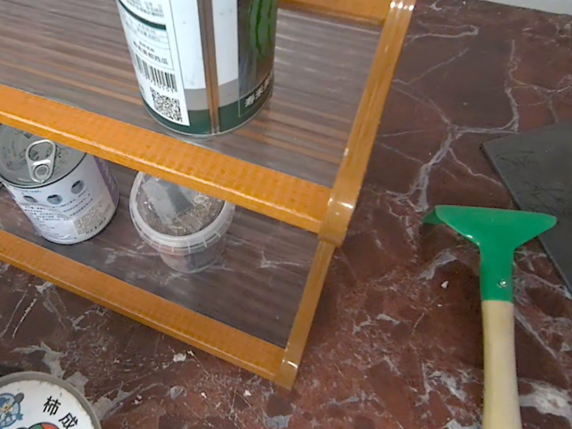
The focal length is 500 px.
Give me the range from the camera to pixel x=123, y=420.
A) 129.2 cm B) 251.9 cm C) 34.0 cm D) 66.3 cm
C) 34.0 cm
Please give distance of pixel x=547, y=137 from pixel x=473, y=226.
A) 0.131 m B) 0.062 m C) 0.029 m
A) 0.131 m
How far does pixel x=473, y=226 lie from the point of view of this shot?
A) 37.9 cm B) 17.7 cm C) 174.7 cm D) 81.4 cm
A) 37.9 cm
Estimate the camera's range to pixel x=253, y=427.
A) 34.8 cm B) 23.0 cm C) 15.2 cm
A) 34.8 cm
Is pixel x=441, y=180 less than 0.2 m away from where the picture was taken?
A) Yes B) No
B) No
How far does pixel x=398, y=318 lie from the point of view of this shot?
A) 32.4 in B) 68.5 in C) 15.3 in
C) 15.3 in
